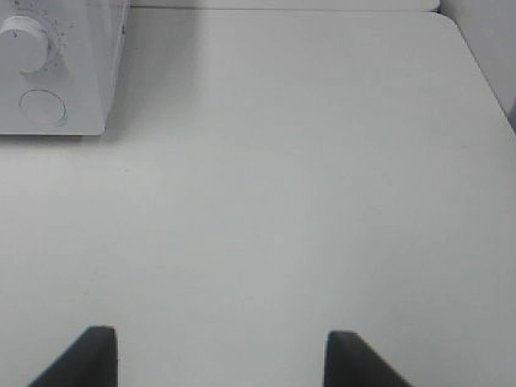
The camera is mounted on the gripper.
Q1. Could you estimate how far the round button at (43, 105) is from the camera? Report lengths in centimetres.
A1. 48.3 centimetres

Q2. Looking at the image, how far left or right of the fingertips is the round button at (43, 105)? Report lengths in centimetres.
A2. 13.4 centimetres to the left

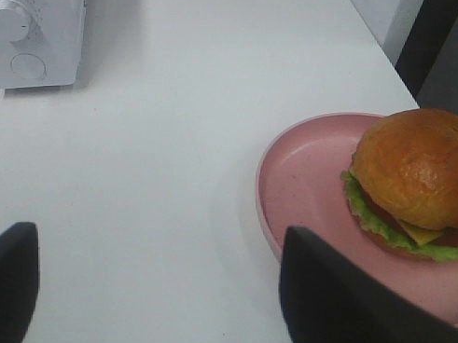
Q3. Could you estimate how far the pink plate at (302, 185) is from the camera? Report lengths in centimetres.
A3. 42.2 centimetres

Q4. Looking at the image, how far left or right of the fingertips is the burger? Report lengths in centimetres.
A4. 18.1 centimetres to the right

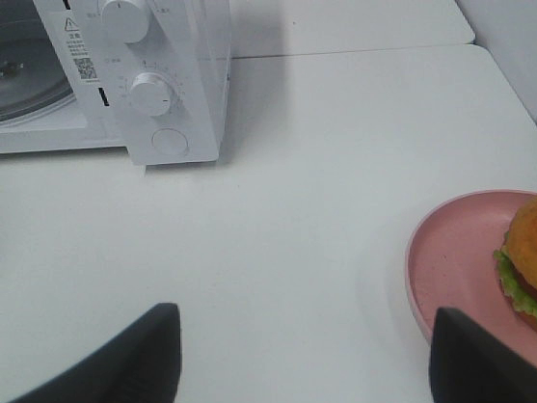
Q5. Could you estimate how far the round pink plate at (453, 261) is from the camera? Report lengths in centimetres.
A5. 42.4 centimetres

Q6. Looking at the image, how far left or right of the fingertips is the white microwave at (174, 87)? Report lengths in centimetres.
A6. 11.6 centimetres to the left

